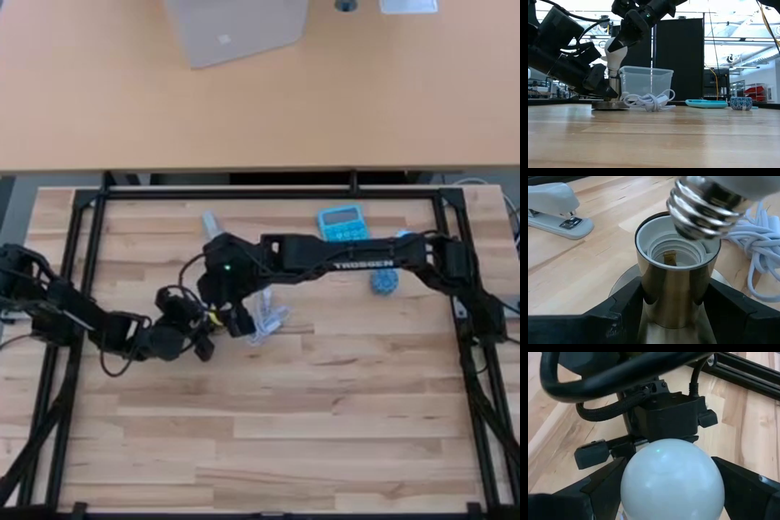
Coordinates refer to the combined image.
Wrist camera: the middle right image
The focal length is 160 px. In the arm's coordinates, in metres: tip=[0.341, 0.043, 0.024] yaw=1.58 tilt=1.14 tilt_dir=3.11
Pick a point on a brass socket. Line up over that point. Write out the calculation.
Brass socket: pixel (673, 283)
Spot straight below the gripper: (673, 285)
Offset right in the image ≈ -0.005 m
Offset up in the image ≈ -0.022 m
Image right, in the arm's axes = (cos(yaw), sin(yaw)) = (cos(1.58), sin(1.58)) = (-0.009, 1.000)
Image up, in the arm's axes = (-sin(yaw), cos(yaw)) = (-1.000, -0.009)
Move = offset right × image right + offset up × image up = -0.005 × (-0.009, 1.000) + (-0.022) × (-1.000, -0.009) = (0.022, -0.005) m
Goal = tip + move = (0.341, 0.043) + (0.022, -0.005) = (0.363, 0.038) m
Distance to move = √(0.022² + (-0.005)²) = 0.023 m
Lined up already (within 0.02 m)? 0.023 ≥ 0.02, so no
